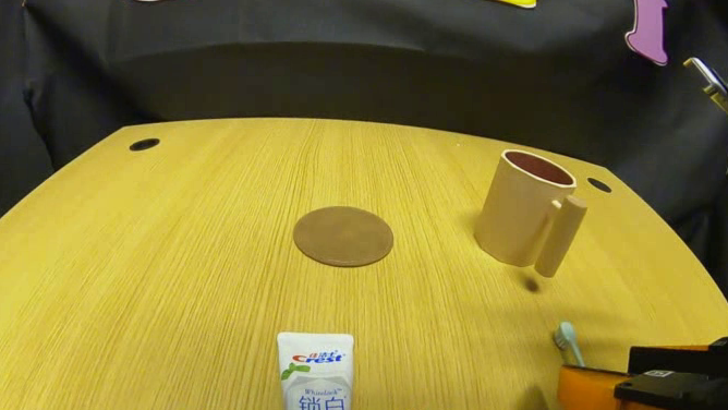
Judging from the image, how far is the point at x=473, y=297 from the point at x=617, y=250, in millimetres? approximately 251 millimetres
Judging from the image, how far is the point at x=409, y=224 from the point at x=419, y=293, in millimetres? approximately 97 millimetres
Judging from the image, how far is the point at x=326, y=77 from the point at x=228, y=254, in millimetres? approximately 423 millimetres
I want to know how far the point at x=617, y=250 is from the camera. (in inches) approximately 13.4 inches
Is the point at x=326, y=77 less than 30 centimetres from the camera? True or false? false
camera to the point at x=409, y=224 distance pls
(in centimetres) approximately 32.4 centimetres
